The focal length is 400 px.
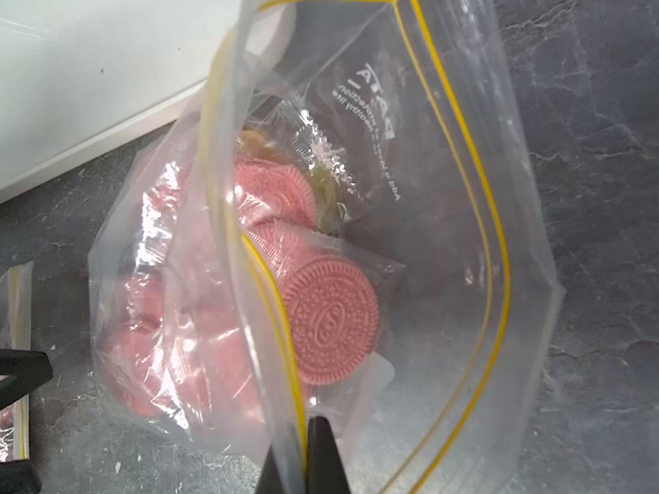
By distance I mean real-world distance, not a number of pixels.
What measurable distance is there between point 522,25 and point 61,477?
1.156ft

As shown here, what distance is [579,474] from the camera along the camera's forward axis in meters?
0.16

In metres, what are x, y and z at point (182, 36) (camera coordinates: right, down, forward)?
(-0.089, -0.117, 0.225)

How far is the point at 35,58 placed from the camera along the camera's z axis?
0.900 ft

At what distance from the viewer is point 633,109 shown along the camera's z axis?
153 mm

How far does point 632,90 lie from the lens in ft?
0.50

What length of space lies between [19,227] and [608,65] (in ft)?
1.20

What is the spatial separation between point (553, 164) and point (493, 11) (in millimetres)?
66

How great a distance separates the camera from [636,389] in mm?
151

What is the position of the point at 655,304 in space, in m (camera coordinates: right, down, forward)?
(0.113, 0.018, 0.150)

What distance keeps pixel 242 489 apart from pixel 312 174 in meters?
0.15

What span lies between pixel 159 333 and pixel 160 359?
0.036 feet

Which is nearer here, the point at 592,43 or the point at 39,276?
the point at 592,43

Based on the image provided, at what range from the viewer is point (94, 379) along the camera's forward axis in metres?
0.24

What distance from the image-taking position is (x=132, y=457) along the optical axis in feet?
0.76

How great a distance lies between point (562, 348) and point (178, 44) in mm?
241

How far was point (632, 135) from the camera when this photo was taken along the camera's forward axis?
0.503 feet

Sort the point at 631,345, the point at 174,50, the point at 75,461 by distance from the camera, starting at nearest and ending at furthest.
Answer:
the point at 631,345
the point at 174,50
the point at 75,461

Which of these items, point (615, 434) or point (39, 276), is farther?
point (39, 276)

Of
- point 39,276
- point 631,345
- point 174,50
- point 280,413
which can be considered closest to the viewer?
point 280,413

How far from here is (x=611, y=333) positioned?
0.505 ft

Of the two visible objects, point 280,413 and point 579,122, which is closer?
point 280,413

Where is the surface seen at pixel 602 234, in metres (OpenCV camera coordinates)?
(0.100, -0.005, 0.156)
